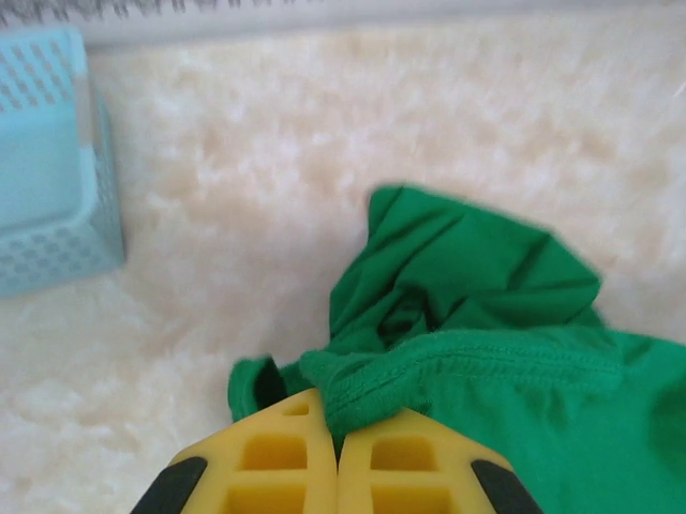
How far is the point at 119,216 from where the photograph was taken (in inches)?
14.24

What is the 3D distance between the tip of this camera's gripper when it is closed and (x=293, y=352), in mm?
232

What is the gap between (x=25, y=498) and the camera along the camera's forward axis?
0.271m

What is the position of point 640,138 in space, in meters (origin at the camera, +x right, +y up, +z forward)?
(0.316, 0.127, 0.433)

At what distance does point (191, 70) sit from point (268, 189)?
18.5 cm

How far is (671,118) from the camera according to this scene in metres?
0.448

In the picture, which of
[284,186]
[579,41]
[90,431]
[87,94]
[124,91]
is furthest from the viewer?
[579,41]

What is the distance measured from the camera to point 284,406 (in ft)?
0.272

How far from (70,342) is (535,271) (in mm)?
365

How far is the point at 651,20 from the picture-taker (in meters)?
0.523

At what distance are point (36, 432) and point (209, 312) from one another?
14.0cm

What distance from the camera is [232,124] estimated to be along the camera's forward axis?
1.386 ft

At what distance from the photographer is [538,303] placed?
313mm

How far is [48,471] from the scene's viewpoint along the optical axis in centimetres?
27.9

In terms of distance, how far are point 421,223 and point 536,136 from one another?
18.5cm

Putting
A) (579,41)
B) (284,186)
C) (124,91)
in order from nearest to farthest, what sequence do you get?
(284,186) → (124,91) → (579,41)

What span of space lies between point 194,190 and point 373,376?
1.142 ft

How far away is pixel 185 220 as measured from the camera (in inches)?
14.61

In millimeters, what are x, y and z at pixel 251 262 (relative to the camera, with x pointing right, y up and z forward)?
(-71, -2, 354)

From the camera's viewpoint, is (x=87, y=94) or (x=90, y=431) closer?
(x=90, y=431)

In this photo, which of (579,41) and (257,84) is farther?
(579,41)

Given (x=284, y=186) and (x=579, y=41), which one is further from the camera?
(x=579, y=41)

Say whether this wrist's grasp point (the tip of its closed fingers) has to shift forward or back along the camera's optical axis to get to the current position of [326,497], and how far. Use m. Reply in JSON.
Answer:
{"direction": "back", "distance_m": 0.038}

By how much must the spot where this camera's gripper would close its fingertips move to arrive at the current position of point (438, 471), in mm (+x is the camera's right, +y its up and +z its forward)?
(14, 3, -32)

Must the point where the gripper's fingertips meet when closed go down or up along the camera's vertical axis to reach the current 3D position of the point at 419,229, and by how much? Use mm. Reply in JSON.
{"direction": "up", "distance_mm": 59}

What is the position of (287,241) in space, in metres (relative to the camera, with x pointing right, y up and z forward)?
(-0.041, 0.017, 0.365)
